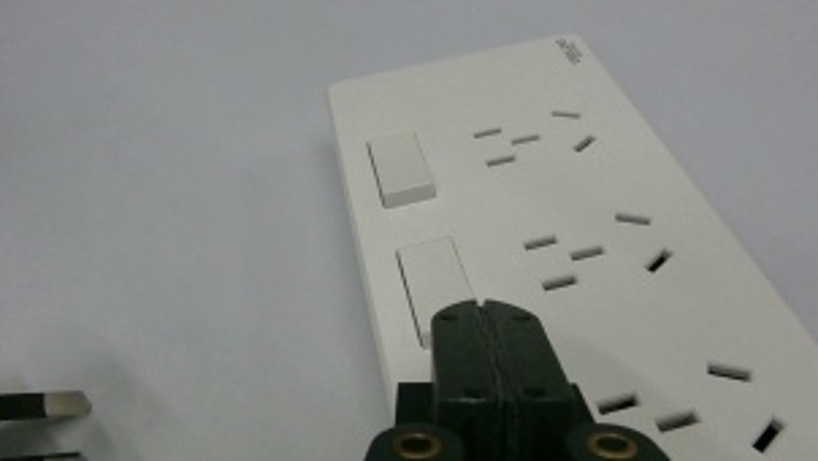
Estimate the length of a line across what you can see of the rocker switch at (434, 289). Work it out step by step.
Real size ~ 1.4 cm
Opposite edges: (409, 298), (468, 278)
Apparent size = sqrt((468 - 409)**2 + (298 - 278)**2) = 62 px
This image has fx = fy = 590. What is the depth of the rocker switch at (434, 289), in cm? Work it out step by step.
Distance = focal length * real size / apparent size = 590 * 1.4 / 62 = 13.3 cm
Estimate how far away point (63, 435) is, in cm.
14.7
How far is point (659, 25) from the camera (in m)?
0.233
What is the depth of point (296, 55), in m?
0.246
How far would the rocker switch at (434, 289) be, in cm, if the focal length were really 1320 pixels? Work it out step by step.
Distance = focal length * real size / apparent size = 1320 * 1.4 / 62 = 29.8 cm
